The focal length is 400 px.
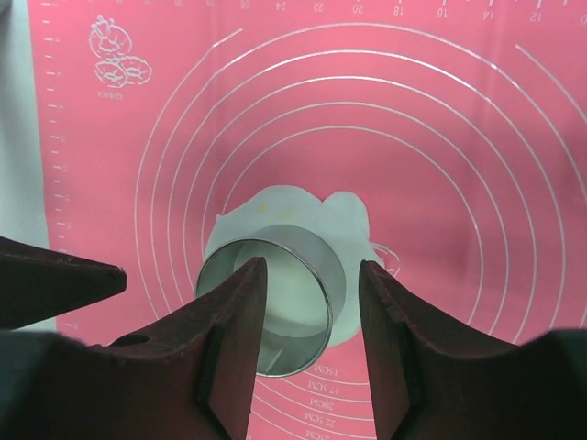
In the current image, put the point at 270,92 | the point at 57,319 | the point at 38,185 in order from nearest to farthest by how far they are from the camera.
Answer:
1. the point at 270,92
2. the point at 38,185
3. the point at 57,319

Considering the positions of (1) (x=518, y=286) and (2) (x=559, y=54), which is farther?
(1) (x=518, y=286)

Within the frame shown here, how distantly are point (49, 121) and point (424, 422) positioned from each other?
0.281 metres

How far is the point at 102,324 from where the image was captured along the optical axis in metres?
0.287

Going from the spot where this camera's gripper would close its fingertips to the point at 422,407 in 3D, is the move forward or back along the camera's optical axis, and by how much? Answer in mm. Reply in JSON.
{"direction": "back", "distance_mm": 90}

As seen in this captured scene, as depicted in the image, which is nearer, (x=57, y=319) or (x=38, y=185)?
(x=38, y=185)

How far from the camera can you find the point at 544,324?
0.602ft

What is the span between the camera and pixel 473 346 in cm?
6.9

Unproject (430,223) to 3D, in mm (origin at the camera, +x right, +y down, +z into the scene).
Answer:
(67, 2, 192)

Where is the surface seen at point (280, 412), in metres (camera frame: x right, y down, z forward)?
(-0.008, 0.122, 0.251)

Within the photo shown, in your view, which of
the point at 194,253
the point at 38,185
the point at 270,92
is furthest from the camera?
the point at 38,185

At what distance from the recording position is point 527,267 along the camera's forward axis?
180mm

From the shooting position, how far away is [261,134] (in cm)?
21.2

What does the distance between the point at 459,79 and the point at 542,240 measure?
3.28 inches

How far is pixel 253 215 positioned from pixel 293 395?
0.114 meters

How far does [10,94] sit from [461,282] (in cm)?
29.9

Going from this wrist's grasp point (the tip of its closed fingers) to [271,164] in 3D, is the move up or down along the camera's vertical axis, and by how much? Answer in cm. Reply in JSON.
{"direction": "up", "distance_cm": 4.8}

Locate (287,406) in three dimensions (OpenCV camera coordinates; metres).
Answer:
(-0.003, 0.116, 0.248)

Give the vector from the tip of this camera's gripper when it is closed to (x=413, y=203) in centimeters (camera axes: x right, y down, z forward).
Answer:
(5.2, -2.6, 4.3)

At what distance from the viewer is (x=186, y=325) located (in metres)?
0.084

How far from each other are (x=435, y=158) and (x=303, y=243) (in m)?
0.076

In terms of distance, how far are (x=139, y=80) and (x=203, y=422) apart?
0.688 feet

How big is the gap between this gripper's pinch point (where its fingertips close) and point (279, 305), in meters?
0.086

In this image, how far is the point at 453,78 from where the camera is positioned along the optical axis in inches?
6.81

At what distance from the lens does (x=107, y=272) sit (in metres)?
0.161

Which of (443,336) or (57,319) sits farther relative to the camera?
(57,319)

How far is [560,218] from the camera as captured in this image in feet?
0.560
